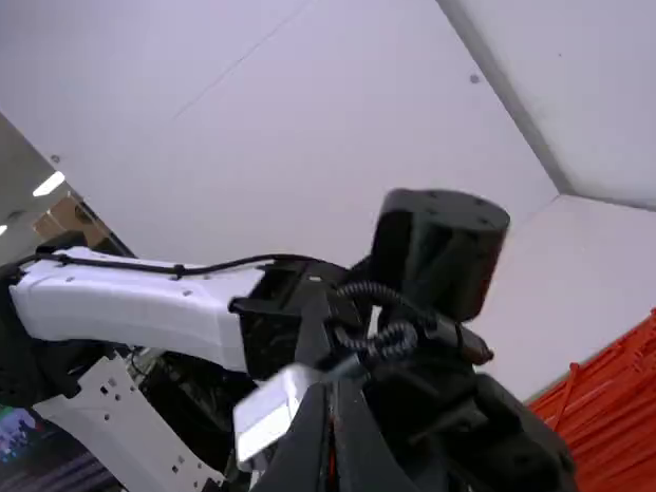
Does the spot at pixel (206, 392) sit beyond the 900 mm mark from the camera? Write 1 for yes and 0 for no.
1

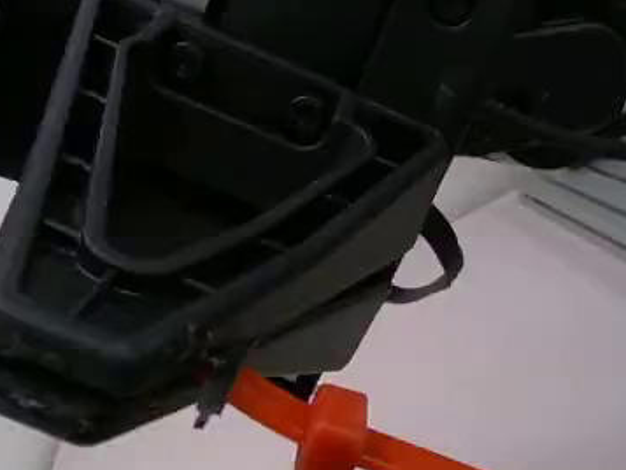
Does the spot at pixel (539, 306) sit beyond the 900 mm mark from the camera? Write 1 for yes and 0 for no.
0

